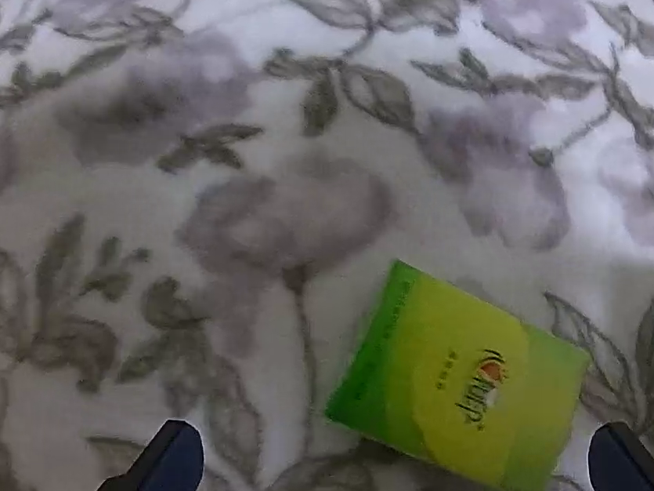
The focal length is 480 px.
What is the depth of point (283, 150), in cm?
15.9
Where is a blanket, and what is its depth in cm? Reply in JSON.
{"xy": [254, 161], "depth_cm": 15.7}
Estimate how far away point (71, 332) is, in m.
0.131
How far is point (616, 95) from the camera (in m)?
0.193
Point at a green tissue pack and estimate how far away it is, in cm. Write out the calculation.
Position in the image: (458, 380)
Edge pixels: (428, 463), (499, 308)
Span in pixels = √((499 − 428)² + (463 − 308)²) = 170 px
True span ≈ 4.6 cm
Distance from the camera = focal length × true span / span in pixels = 480 × 4.6 / 170 = 13.0 cm
